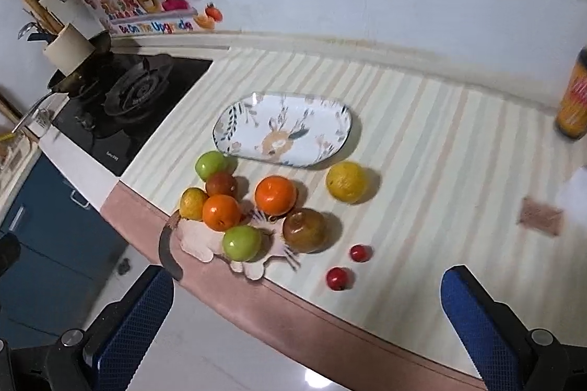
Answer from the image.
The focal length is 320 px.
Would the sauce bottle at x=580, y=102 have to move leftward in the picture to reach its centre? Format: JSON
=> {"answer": "yes"}
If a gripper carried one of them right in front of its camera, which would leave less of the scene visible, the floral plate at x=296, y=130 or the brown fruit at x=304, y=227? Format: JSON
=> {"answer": "the floral plate"}
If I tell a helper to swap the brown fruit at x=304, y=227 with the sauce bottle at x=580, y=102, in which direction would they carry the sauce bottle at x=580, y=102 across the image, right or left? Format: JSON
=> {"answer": "left"}
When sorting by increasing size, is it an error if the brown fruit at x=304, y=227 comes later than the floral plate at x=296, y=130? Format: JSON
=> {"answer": "yes"}
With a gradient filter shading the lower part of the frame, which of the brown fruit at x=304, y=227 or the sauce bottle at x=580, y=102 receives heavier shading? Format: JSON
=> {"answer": "the brown fruit"}
